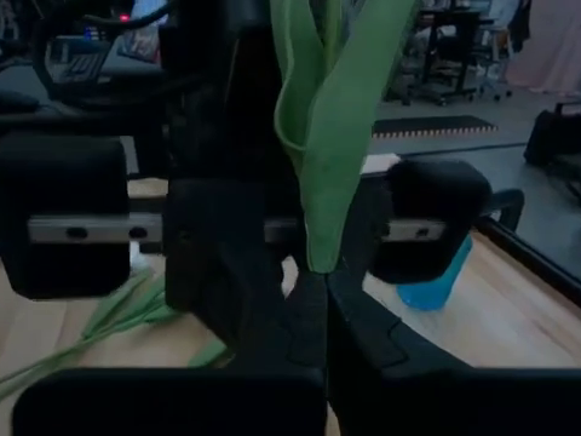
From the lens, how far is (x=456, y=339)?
379 millimetres

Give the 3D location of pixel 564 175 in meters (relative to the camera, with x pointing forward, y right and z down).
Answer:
(2.679, 1.874, -0.293)

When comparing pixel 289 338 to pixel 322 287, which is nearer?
pixel 289 338

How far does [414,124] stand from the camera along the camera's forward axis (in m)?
3.669

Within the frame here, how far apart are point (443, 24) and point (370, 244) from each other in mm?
5092

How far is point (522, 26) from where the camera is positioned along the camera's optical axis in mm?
4491

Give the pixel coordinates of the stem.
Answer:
(315, 269)

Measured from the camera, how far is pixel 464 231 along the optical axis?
176 millimetres

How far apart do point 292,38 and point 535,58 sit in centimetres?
555.0

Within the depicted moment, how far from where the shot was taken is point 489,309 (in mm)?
417

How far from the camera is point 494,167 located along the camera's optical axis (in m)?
2.833

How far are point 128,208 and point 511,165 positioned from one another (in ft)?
10.617

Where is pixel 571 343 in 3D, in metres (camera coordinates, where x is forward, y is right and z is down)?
(0.378, 0.273, 0.122)

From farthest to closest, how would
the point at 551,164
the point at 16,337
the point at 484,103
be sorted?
the point at 484,103, the point at 551,164, the point at 16,337

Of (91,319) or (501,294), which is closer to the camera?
(91,319)

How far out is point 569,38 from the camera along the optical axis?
4236mm

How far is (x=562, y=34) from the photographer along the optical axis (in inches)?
168.31

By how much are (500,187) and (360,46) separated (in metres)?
2.821
